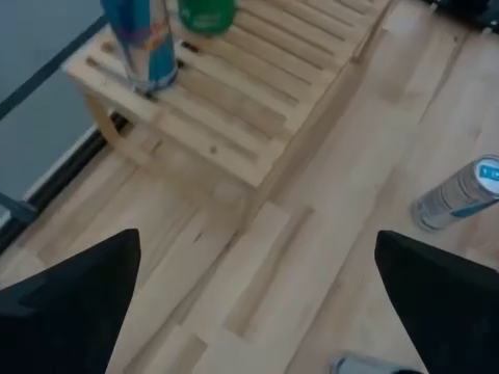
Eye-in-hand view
Query: To keep away from the green aluminium can at x=199, y=17, should the gripper head left or head right?
Result: Right
Query: From the slim can at x=486, y=182, is the gripper toward the left or right edge of the image?
Result: Left
Query: Which way in the image, up or down, should the robot move the slim can at x=486, y=182 to put it at the green aluminium can at x=199, y=17?
Result: Up
